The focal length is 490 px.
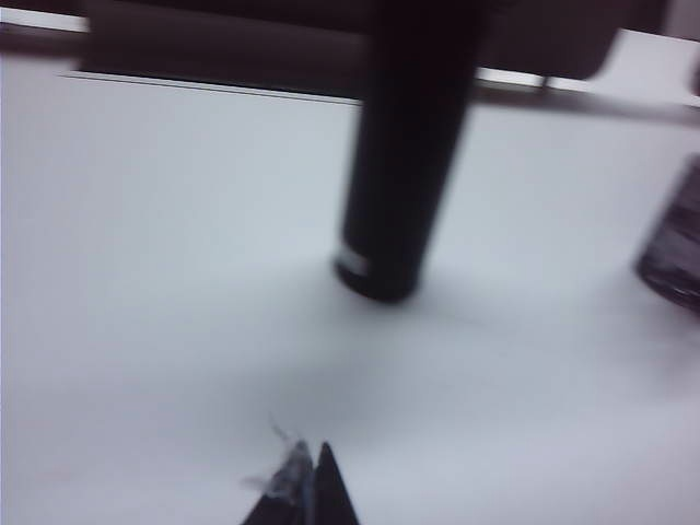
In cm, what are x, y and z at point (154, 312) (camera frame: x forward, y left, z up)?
(28.2, 11.6, -2.7)

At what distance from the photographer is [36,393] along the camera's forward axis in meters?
0.23

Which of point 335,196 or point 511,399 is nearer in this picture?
point 511,399

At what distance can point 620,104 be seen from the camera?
83.9 cm

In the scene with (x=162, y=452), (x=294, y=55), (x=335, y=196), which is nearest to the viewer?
(x=162, y=452)

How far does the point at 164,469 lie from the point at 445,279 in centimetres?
21.9

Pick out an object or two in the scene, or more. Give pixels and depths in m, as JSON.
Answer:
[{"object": "cup", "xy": [677, 246], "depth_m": 0.376}, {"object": "thermos", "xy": [404, 164], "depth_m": 0.269}]

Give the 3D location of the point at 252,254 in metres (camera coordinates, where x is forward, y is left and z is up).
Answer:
(0.339, 0.073, 0.007)

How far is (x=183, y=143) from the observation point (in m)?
0.45

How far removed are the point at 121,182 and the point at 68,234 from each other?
0.242 feet

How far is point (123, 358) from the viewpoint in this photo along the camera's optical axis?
25.3 centimetres

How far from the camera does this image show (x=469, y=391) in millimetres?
279

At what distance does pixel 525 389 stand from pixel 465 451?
0.06 m

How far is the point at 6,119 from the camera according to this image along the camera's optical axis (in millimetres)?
421

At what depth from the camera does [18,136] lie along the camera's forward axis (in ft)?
1.32

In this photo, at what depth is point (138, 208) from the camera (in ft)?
1.17

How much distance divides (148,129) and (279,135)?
121 millimetres

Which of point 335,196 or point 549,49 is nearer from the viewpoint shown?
point 335,196
